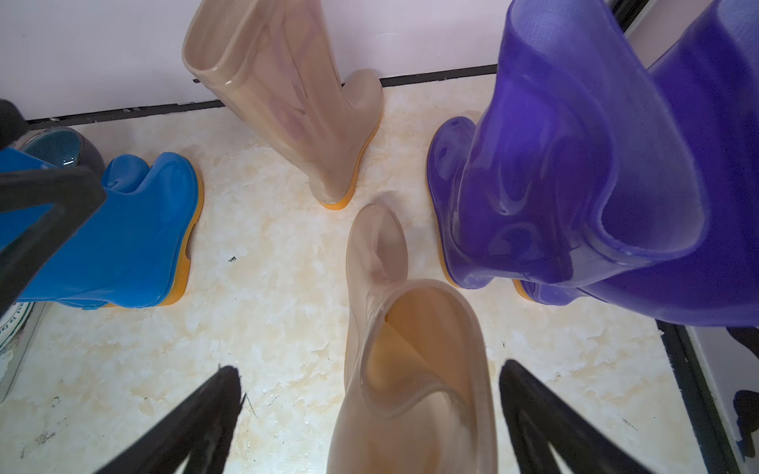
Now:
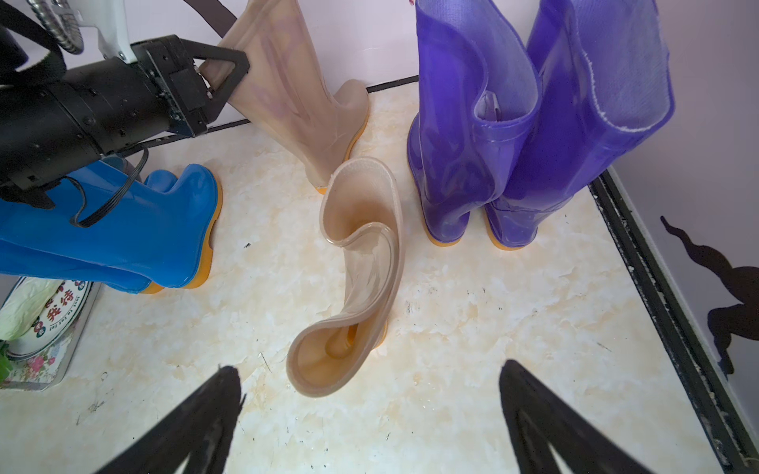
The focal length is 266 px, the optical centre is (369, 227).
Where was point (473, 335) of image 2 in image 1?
hidden
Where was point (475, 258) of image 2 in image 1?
[495, 306]
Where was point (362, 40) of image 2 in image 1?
[383, 22]
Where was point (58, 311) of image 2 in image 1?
out of view
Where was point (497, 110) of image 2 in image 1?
[610, 204]
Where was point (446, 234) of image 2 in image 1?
[471, 282]
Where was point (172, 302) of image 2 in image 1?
[140, 319]
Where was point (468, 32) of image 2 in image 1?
[583, 81]
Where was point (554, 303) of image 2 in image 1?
[580, 368]
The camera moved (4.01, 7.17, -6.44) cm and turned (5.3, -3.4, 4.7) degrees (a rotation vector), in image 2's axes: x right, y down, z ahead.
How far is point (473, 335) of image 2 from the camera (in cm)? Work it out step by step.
In image 1: hidden, so can't triangulate
Depth ≈ 36.3 cm
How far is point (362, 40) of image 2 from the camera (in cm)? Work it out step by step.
In image 1: (383, 22)
Lens distortion: small, but non-square pixels can throw off triangulation
Depth ≈ 53.7 cm
